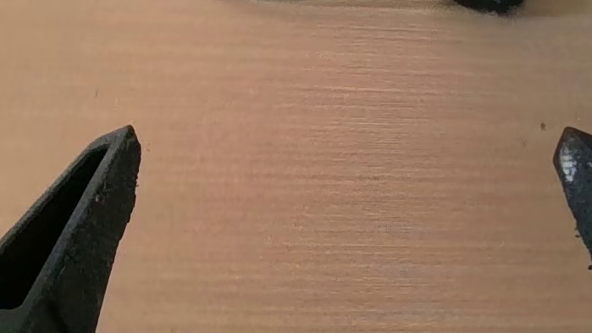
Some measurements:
Operator: How far does the camera sit from the surface at (300, 204)? No need to be exact. Don't use digits.
Robot: Two hundred thirty millimetres
Operator: Estimate the real-world distance between the surface at (300, 204) and the surface at (460, 27). No need to be exact. Don't use digits.
Robot: One hundred twenty-eight millimetres
Operator: Give me the direct distance from the surface at (290, 191) to the surface at (417, 213). No need to be exact. Don't use digits.
Robot: Fifty-four millimetres
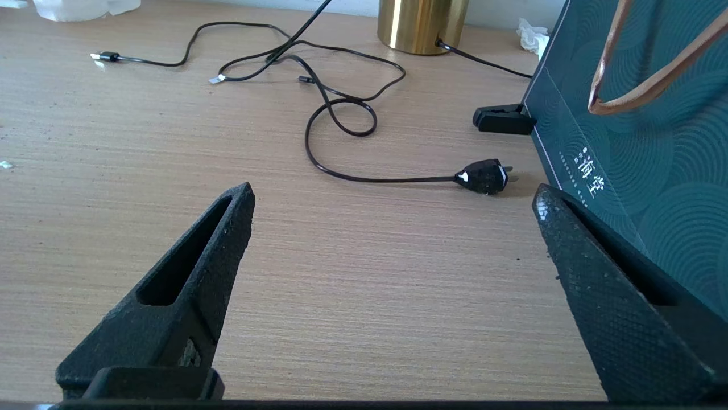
Operator: How far does the camera sit from the surface at (27, 225)? No need to be exact. Don't use digits.
Robot: Two hundred seventy-seven millimetres
Operator: Estimate the real-world distance between the surface at (333, 330) and the surface at (569, 225). No need to be exact. Don't use digits.
Robot: One hundred seventy-five millimetres
Operator: Give me the direct distance from the surface at (317, 380) to the surface at (34, 152). No need to be exact. Don't use digits.
Robot: Three hundred thirty millimetres
